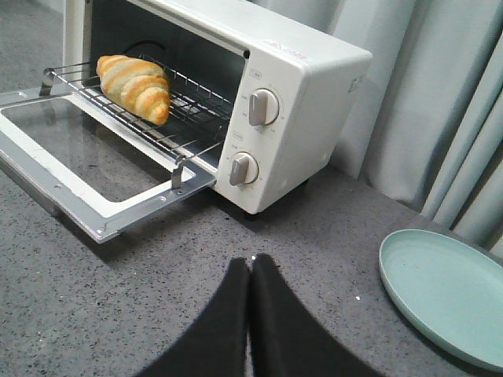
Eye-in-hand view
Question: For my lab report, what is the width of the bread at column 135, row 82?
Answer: 2.5in

